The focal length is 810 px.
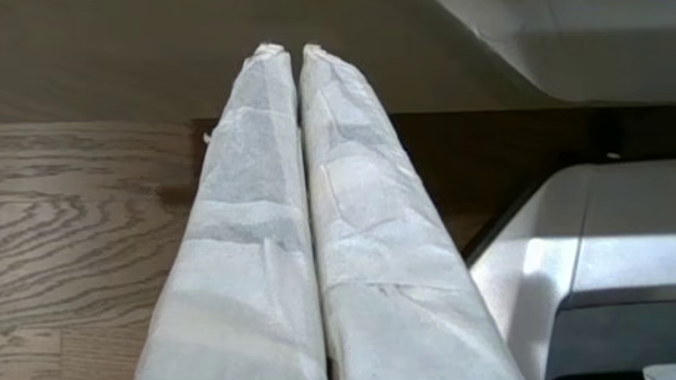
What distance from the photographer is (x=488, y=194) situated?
825mm

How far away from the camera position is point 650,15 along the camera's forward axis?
1.064ft

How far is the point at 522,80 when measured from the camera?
40.9 cm

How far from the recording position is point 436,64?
375mm

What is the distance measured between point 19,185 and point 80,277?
11.9 cm

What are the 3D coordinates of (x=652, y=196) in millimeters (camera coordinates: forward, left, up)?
(636, -227, -3)

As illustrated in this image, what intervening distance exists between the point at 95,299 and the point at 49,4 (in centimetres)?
59.8

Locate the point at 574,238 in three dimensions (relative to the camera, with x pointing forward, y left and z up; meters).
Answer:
(0.626, -0.168, -0.034)

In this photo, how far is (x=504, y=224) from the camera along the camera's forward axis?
0.629 meters

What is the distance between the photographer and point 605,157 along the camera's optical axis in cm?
64.6

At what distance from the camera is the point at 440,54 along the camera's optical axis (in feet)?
1.187

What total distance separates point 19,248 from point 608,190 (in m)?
0.566

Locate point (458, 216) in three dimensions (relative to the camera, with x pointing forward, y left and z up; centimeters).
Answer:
(82.4, -11.4, -2.5)

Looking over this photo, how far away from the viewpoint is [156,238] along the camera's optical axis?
837mm

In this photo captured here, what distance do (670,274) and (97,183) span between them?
53.6cm

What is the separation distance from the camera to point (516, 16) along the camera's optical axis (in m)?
0.318
